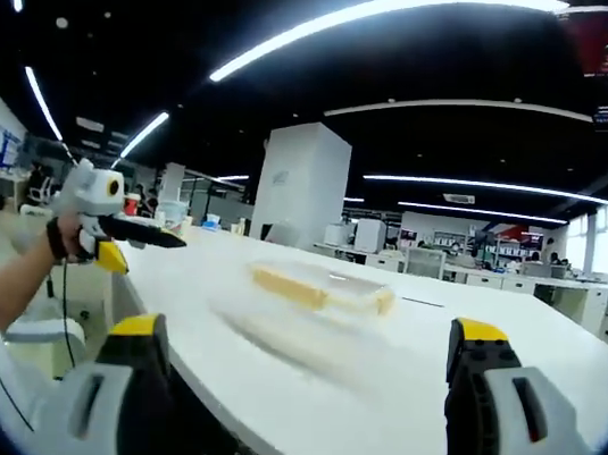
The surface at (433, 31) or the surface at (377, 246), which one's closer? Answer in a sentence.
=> Comparing the surface at (377, 246) with the surface at (433, 31), the nearer to the camera is the surface at (433, 31).
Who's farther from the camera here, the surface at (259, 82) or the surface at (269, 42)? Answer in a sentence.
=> Seen from the camera, of the surface at (259, 82) and the surface at (269, 42) the further one is the surface at (259, 82).
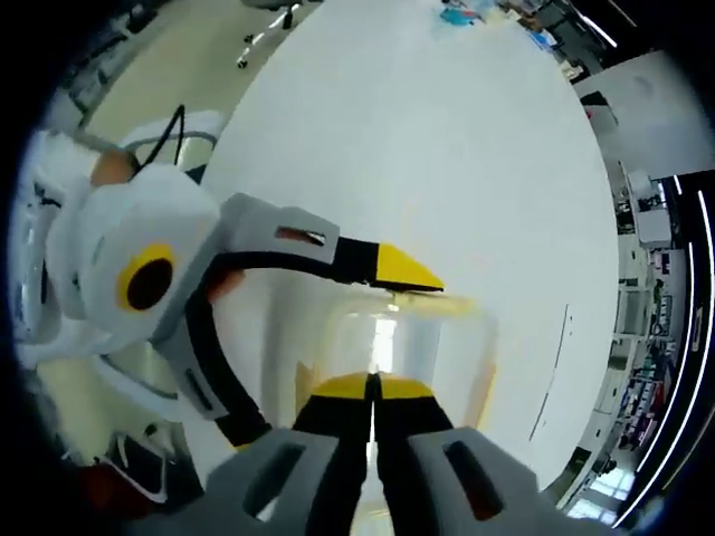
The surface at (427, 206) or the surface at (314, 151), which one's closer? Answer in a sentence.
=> Comparing the surface at (314, 151) with the surface at (427, 206), the nearer to the camera is the surface at (314, 151).
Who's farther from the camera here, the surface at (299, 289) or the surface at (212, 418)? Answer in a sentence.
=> Seen from the camera, of the surface at (299, 289) and the surface at (212, 418) the further one is the surface at (299, 289).
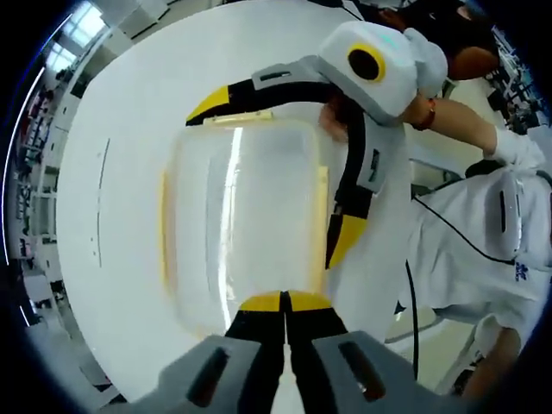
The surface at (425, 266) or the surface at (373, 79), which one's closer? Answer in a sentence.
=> Comparing the surface at (373, 79) with the surface at (425, 266), the nearer to the camera is the surface at (373, 79).
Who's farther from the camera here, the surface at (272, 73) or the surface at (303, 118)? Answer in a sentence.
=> Seen from the camera, of the surface at (272, 73) and the surface at (303, 118) the further one is the surface at (303, 118).
